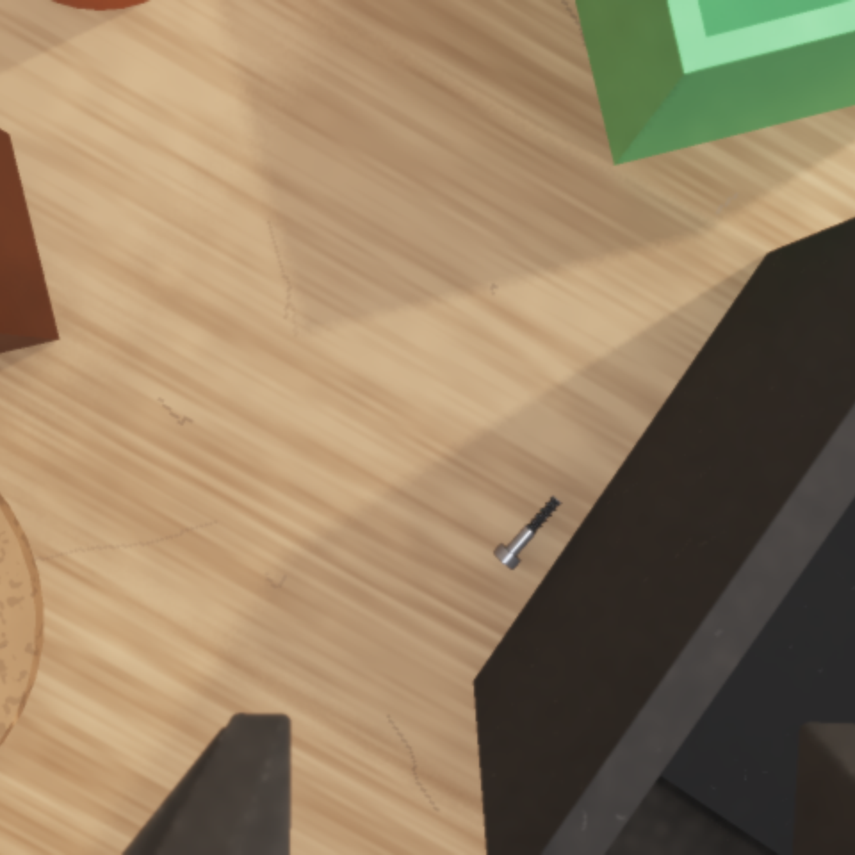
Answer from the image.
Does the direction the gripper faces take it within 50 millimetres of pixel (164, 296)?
No
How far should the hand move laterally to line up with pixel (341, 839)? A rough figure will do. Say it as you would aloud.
Left: thirty-one millimetres
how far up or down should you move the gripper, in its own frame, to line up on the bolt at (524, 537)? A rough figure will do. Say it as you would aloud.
Up: eight millimetres
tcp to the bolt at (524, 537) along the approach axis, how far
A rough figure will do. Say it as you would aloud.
One hundred five millimetres
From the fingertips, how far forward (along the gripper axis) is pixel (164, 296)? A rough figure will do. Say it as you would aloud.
One hundred twelve millimetres
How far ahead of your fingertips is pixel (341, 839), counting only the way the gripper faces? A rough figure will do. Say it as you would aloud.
One hundred seven millimetres
